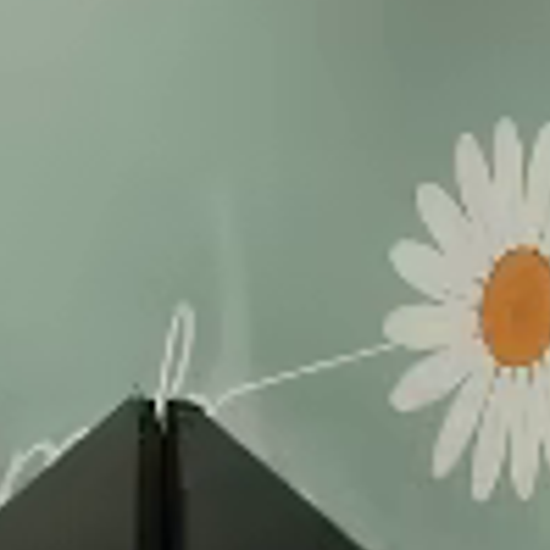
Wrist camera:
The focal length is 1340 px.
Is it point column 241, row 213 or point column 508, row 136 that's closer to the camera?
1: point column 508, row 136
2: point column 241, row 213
2: point column 241, row 213
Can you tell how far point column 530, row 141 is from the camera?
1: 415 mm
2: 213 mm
1: 415 mm
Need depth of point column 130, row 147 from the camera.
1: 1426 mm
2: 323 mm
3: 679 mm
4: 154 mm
2: 323 mm
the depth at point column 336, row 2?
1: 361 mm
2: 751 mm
1: 361 mm
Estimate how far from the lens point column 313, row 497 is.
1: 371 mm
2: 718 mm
1: 371 mm
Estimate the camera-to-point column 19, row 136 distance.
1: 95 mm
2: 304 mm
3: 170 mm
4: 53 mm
2: 304 mm
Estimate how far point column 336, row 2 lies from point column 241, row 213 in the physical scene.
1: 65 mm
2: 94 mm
1: 65 mm
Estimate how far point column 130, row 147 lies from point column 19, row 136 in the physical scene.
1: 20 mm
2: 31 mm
2: 31 mm
